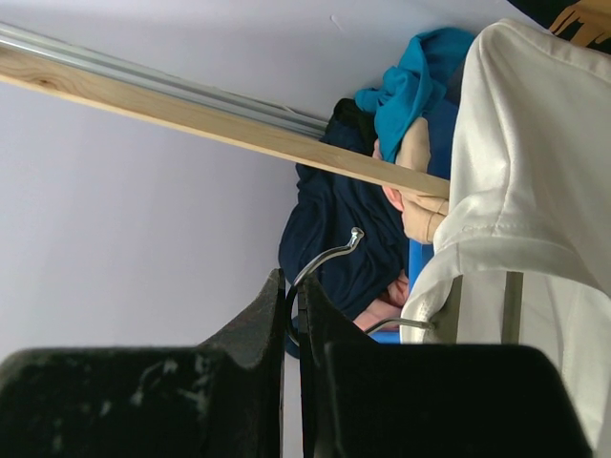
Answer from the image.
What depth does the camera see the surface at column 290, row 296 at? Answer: Roughly 120 mm.
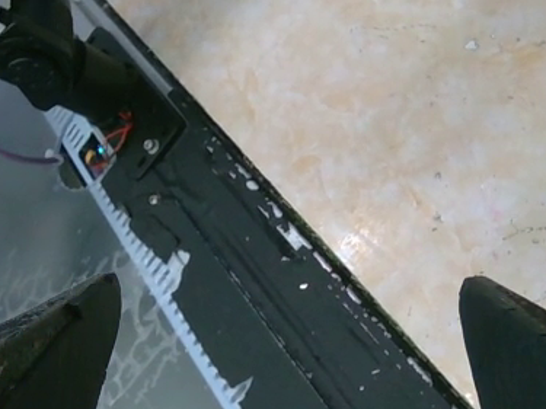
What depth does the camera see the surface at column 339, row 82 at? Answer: Roughly 426 mm.
